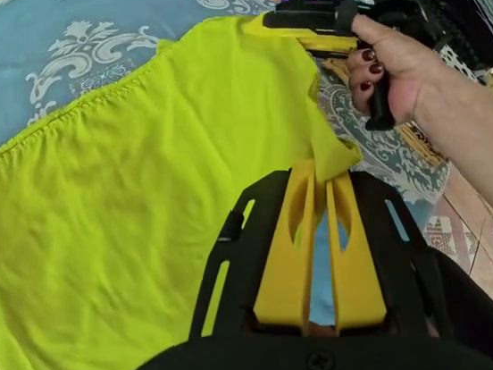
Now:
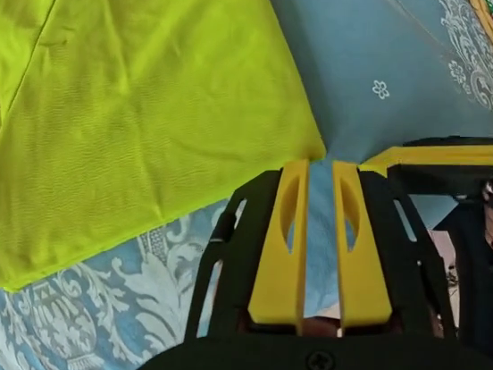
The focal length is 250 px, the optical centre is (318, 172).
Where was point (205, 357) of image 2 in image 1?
on the gripper
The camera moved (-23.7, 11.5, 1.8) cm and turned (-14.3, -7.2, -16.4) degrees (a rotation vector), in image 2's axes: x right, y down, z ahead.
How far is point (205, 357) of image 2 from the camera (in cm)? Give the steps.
Match in image 1: it moves with the camera, so can't triangulate
Depth ≈ 4.6 cm
